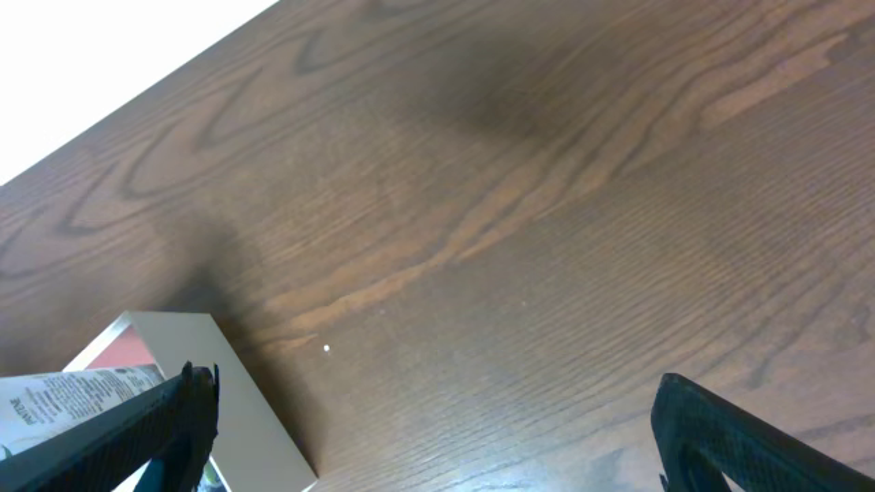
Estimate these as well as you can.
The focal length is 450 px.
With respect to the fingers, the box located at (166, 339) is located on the left.
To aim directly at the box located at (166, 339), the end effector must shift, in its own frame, down.
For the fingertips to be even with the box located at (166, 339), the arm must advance 21.9 cm.
